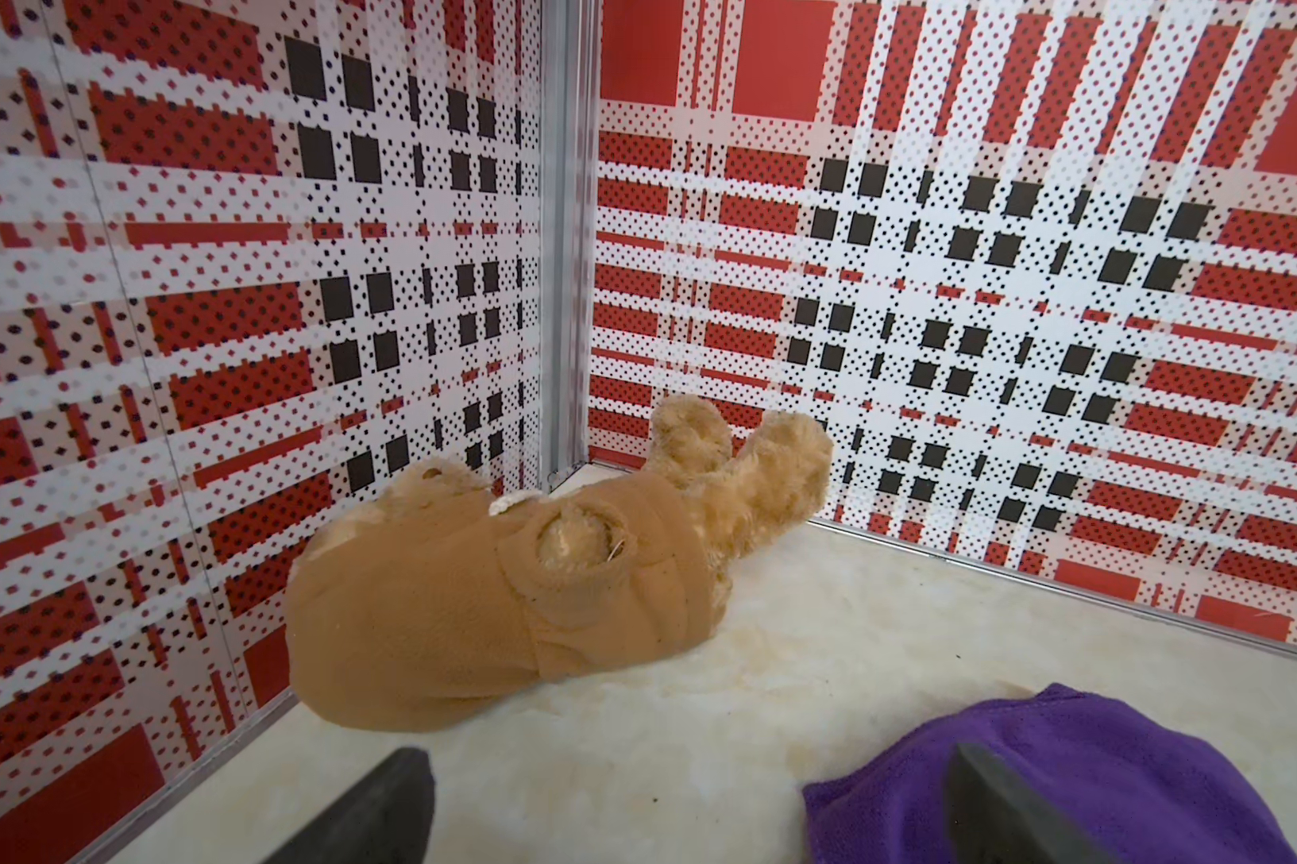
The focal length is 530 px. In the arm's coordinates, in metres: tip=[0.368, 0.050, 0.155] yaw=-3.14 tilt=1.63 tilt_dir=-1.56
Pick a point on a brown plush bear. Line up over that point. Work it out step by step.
Brown plush bear: pixel (492, 593)
Going straight down, the gripper lands: below the picture
Gap right in the picture: about -0.077 m
Gap up in the picture: about 0.134 m
Picture right, in the arm's axes = (cos(yaw), sin(yaw)) = (cos(-3.14), sin(-3.14)) = (-1.000, -0.002)
Picture up, in the arm's axes = (-sin(yaw), cos(yaw)) = (0.002, -1.000)
Move = gap right * picture right + gap up * picture up = -0.077 * (-1.000, -0.002) + 0.134 * (0.002, -1.000) = (0.077, -0.134) m
New position = tip + move = (0.368, 0.050) + (0.077, -0.134) = (0.445, -0.084) m
Length of the move = sqrt(0.077^2 + (-0.134)^2) = 0.155 m
Lined up before moving (within 0.02 m)? 0.155 >= 0.02, so no
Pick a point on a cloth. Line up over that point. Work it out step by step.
Cloth: pixel (1153, 811)
Going straight down, the gripper lands: below the picture
Gap right in the picture: about 0.182 m
Gap up in the picture: about 0.064 m
Picture right, in the arm's axes = (cos(yaw), sin(yaw)) = (cos(-3.14), sin(-3.14)) = (-1.000, -0.002)
Picture up, in the arm's axes = (-sin(yaw), cos(yaw)) = (0.002, -1.000)
Move = gap right * picture right + gap up * picture up = 0.182 * (-1.000, -0.002) + 0.064 * (0.002, -1.000) = (-0.182, -0.064) m
New position = tip + move = (0.368, 0.050) + (-0.182, -0.064) = (0.186, -0.014) m
Length of the move = sqrt((-0.182)^2 + (-0.064)^2) = 0.193 m
Lined up before moving (within 0.02 m)? 0.193 >= 0.02, so no
